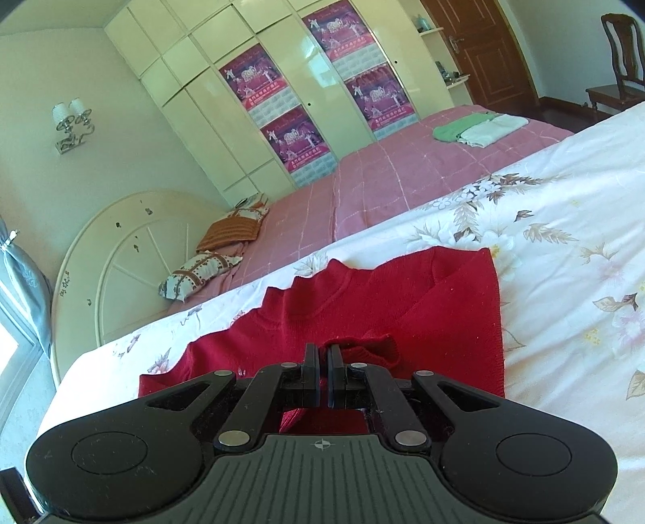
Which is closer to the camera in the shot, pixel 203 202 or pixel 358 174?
pixel 358 174

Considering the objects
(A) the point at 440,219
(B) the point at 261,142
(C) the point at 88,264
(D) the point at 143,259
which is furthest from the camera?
(B) the point at 261,142

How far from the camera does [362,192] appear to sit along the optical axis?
3.716 feet

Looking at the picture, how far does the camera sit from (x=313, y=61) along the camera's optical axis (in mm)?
1725

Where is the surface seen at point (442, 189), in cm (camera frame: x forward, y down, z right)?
(82.2, -26.7, 35.1)

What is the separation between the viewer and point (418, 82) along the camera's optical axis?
178.6 centimetres

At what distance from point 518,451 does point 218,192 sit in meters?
2.52

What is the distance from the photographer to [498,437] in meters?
0.05

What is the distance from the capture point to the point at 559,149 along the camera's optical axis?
26.9cm

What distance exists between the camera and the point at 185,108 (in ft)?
6.14

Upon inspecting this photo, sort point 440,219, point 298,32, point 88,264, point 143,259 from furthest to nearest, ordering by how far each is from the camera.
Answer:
point 298,32
point 143,259
point 88,264
point 440,219

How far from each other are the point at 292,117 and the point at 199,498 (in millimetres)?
2304

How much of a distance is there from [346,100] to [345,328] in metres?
2.12

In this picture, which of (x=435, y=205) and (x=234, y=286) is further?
(x=234, y=286)

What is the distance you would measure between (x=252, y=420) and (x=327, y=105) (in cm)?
226.4

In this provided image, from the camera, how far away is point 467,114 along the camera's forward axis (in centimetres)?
128.3

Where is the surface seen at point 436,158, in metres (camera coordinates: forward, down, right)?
(1.009, -0.454, 0.422)

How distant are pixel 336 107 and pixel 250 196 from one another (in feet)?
3.24

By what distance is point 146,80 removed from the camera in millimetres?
1682

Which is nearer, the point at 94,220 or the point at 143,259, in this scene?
the point at 94,220

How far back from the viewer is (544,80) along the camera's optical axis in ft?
6.08

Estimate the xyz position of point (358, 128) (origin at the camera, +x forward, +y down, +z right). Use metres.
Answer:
(2.012, -1.107, 0.257)

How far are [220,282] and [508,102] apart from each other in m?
2.93
